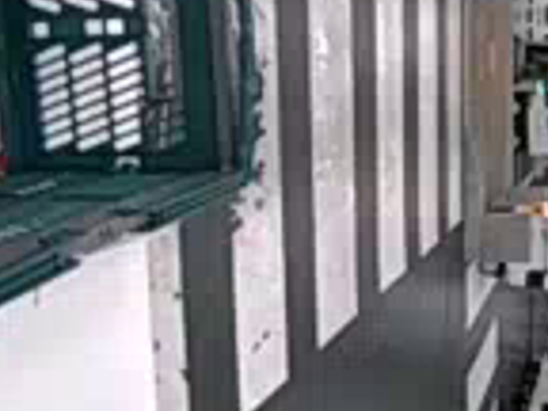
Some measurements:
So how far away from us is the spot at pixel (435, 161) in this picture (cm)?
It's about 549 cm away.
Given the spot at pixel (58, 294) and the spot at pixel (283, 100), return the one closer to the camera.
the spot at pixel (58, 294)
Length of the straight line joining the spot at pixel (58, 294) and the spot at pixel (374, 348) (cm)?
It comes to 372 cm.
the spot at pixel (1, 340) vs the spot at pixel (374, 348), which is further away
The spot at pixel (374, 348) is further.
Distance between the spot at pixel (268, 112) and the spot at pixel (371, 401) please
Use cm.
Straight line: 189 cm.
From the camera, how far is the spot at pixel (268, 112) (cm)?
Approximately 286 cm.
